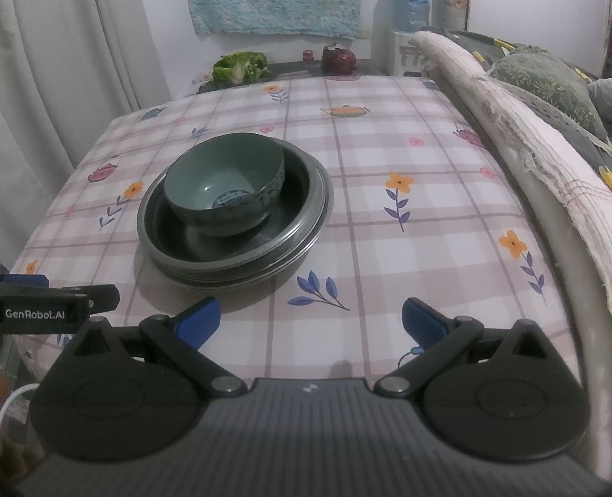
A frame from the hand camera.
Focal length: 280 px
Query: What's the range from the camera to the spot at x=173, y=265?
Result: Somewhere near 7.7 inches.
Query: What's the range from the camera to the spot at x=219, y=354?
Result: Somewhere near 8.1 inches.
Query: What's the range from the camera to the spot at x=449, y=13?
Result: Somewhere near 51.4 inches.
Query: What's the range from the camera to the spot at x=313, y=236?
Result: Somewhere near 8.8 inches.
